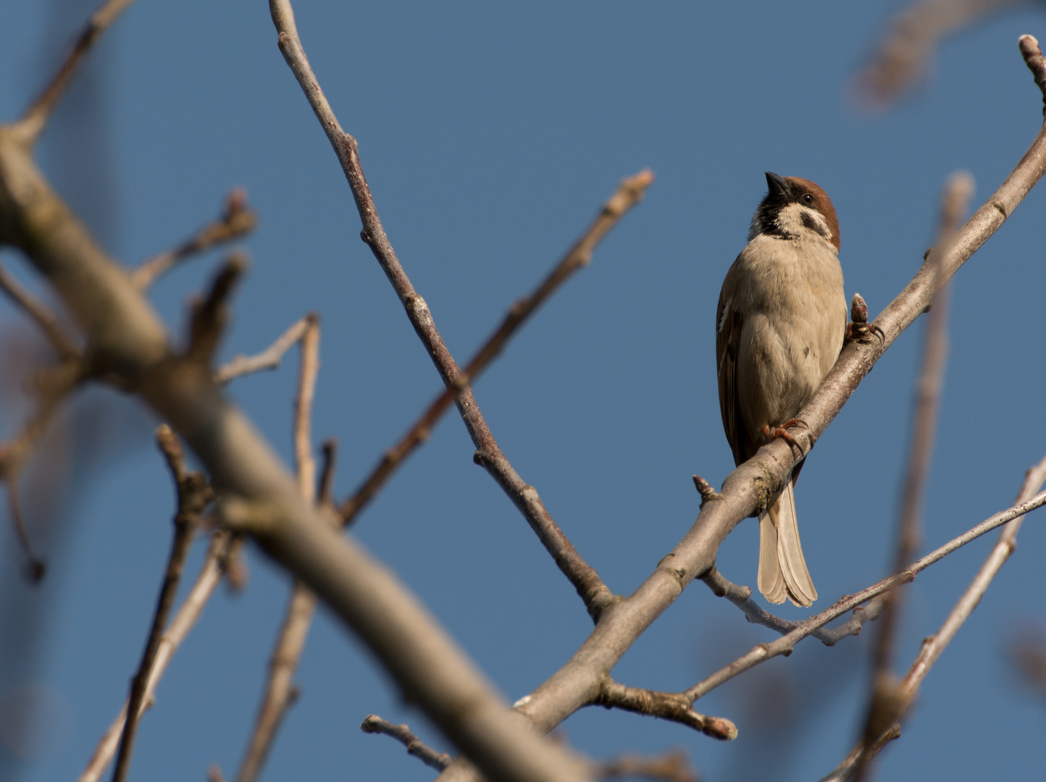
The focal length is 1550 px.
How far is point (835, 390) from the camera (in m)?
0.367
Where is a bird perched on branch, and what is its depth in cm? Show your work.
Position in the image: (779, 350)
Edges: (769, 598), (788, 178)
Size in the image = sqrt((788 - 769)**2 + (598 - 178)**2) = 420 px
Real size ~ 13.0 cm
Depth = focal length * real size / size in the image = 1550 * 13.0 / 420 = 48.0 cm
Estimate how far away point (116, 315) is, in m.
0.202
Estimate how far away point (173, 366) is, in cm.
20.1
